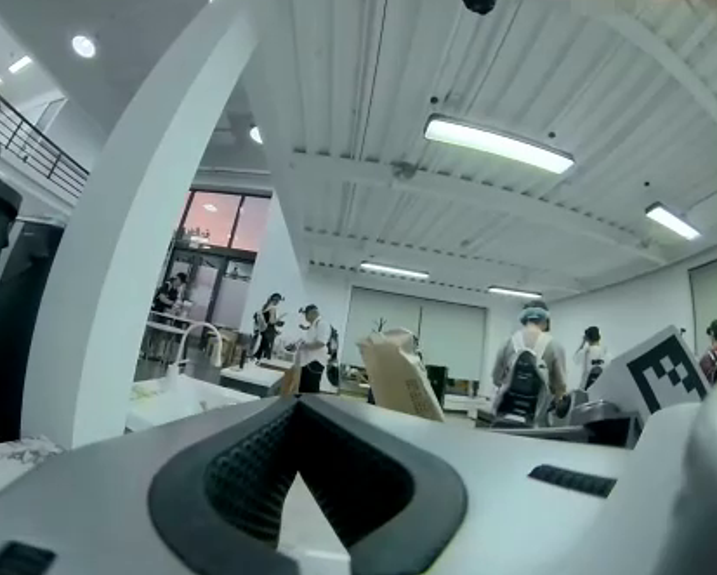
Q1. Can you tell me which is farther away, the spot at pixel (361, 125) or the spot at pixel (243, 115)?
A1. The spot at pixel (243, 115)

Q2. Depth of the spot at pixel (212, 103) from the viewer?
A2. 0.71m

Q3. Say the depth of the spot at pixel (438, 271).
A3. 4.49m

